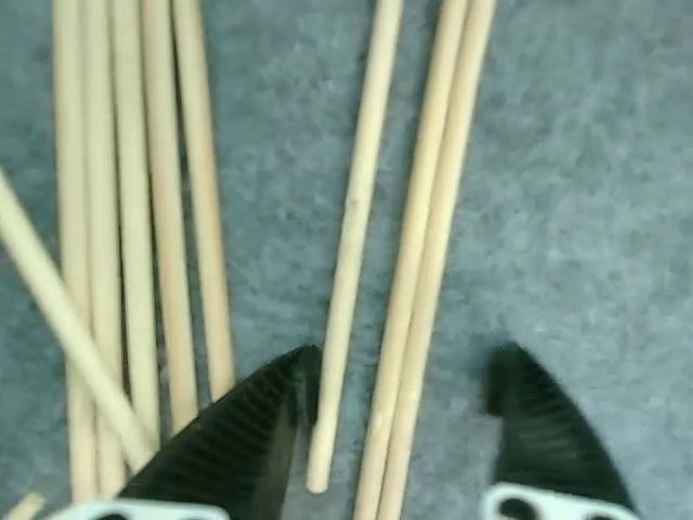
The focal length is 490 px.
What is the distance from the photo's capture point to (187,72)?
107mm

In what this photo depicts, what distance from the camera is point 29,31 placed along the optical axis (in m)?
0.107

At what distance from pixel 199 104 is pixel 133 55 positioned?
17 millimetres

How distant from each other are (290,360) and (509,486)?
0.055 m

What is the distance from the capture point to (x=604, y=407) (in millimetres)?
133

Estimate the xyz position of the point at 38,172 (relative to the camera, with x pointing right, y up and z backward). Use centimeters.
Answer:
(-7.3, 2.0, -11.2)

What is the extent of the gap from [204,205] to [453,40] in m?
0.068

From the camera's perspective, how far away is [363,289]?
4.84 inches

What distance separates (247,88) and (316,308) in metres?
0.055

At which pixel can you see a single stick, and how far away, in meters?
[352, 217], 0.114 meters

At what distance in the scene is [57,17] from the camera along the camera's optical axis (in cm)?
10.3

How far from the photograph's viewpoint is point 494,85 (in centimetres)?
11.7

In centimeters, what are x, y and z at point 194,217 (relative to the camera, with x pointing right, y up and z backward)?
(-3.9, 1.0, -11.5)

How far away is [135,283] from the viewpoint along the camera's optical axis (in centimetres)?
11.4

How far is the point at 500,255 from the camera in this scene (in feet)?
0.406
